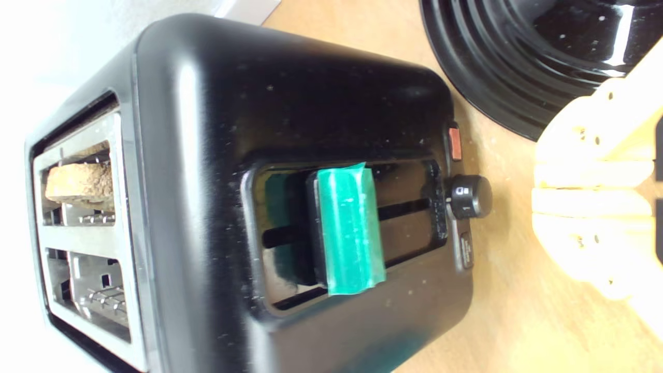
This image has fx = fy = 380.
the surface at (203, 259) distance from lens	0.164 m.
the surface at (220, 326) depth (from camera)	0.165 m.
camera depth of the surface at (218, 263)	0.164 m.
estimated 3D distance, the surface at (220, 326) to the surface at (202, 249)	0.033 m.
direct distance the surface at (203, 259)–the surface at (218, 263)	0.007 m.
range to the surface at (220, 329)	0.165 m.
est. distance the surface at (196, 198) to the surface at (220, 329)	0.057 m.
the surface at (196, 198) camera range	0.163 m.
